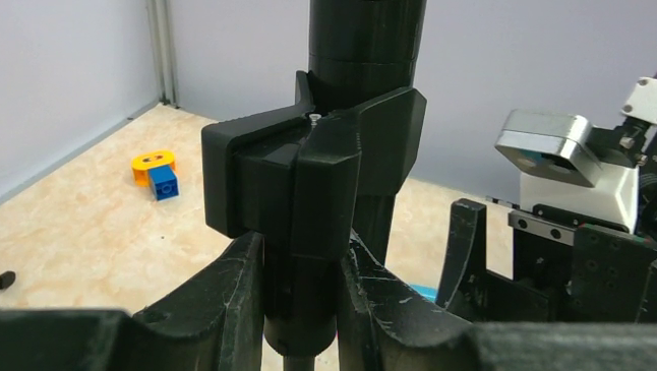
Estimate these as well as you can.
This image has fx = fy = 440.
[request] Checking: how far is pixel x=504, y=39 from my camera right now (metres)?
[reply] 0.630
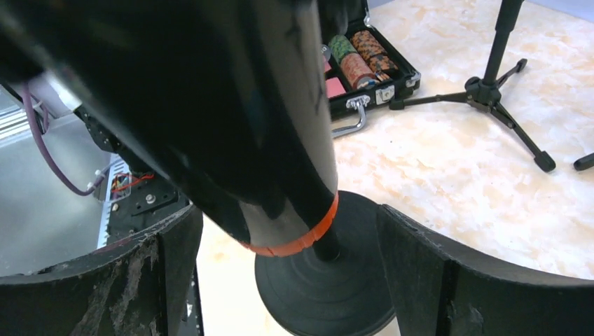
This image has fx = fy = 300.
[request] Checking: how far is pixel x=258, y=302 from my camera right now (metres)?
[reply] 0.315
